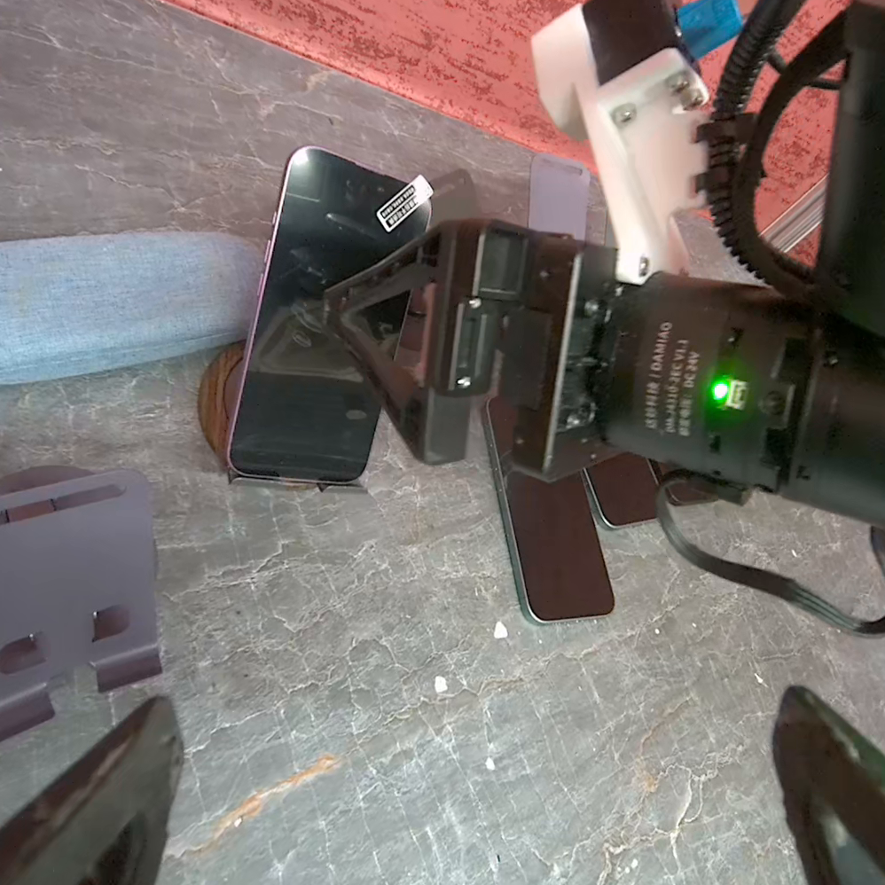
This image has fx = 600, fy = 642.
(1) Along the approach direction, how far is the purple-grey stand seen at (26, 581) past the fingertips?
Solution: Still 9.2 cm.
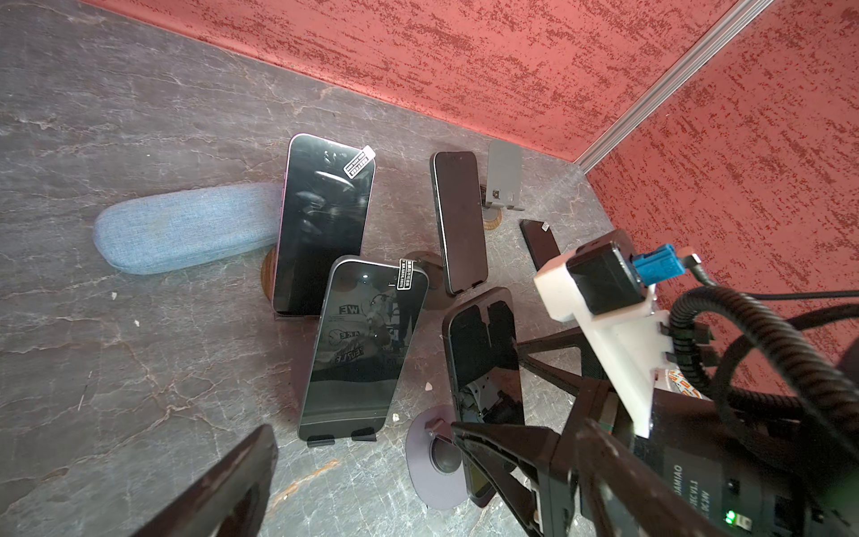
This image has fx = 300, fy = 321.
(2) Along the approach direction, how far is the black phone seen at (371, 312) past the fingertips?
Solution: Still 11.8 cm.
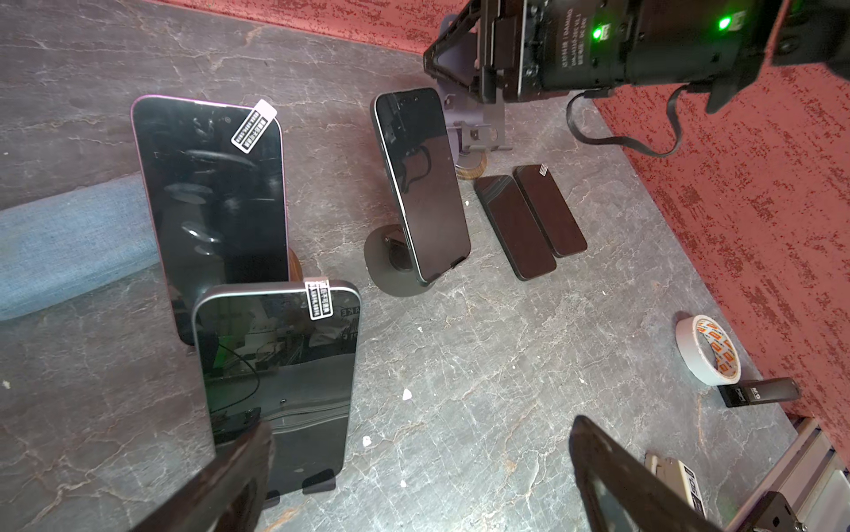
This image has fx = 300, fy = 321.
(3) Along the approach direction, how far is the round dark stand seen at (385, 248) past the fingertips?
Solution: Still 24.0 cm.
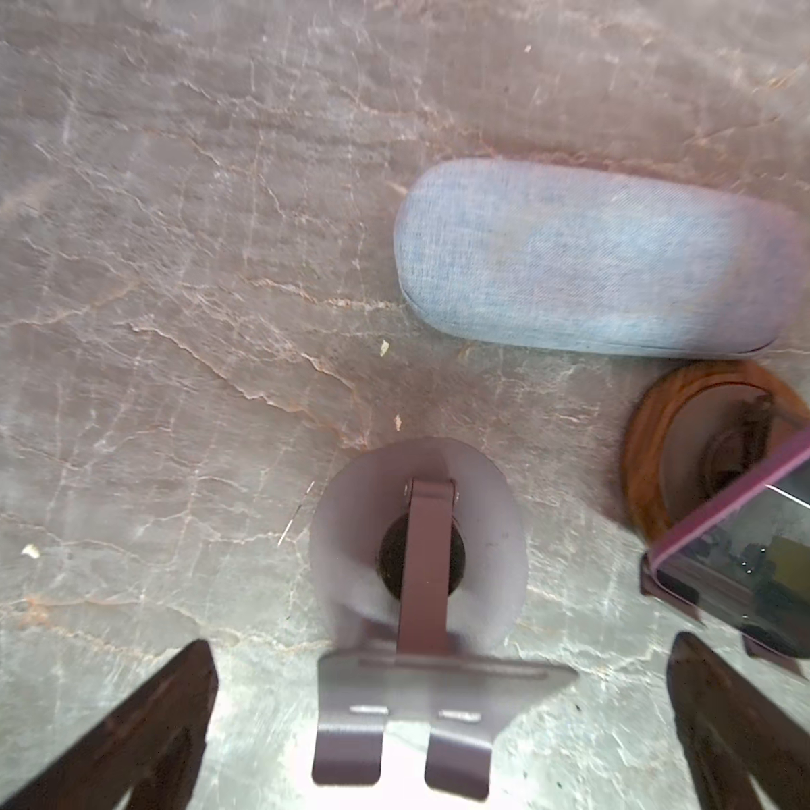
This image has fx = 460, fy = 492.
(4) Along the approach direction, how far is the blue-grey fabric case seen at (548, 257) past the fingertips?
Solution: Still 11.0 cm.
